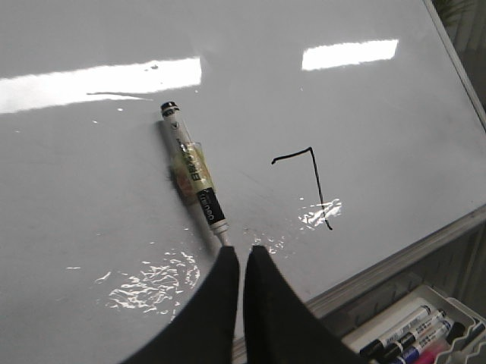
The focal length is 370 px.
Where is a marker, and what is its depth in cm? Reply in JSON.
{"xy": [198, 174], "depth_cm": 30.7}
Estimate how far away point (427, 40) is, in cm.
55.0
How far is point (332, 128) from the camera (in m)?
0.412
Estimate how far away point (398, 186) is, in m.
0.432
